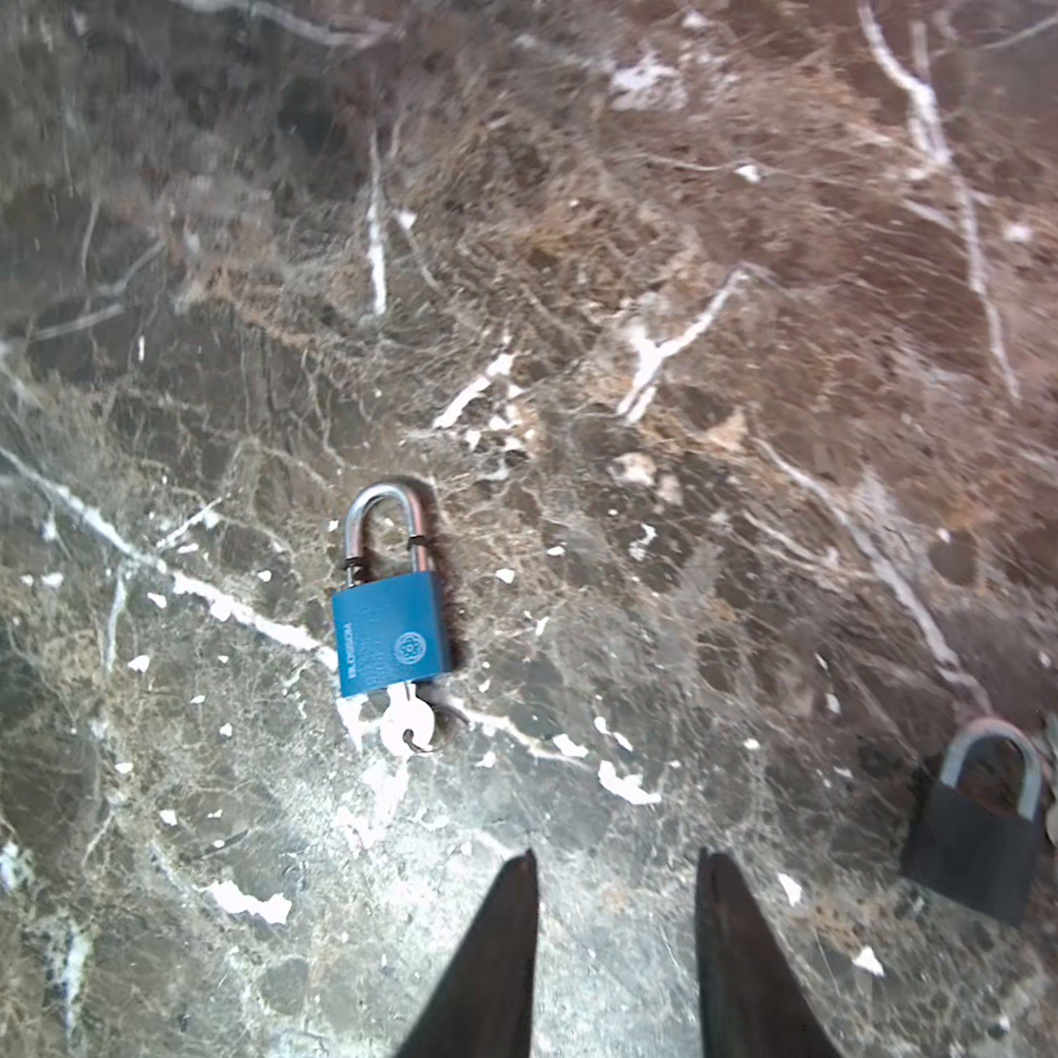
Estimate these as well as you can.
Based on the photo, is the blue padlock at (391,637) narrow enough to grip with fingers that open to 3 in?
Yes

In the photo, is the shackle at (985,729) right or left of the blue padlock at (391,637)?
Right

The grey padlock at (973,846) doesn't move. Which way, right or left, does the blue padlock at (391,637) need to travel in the image to reach it?
Right

is the grey padlock at (973,846) down or up from the blue padlock at (391,637) in the photo? one word answer
Down

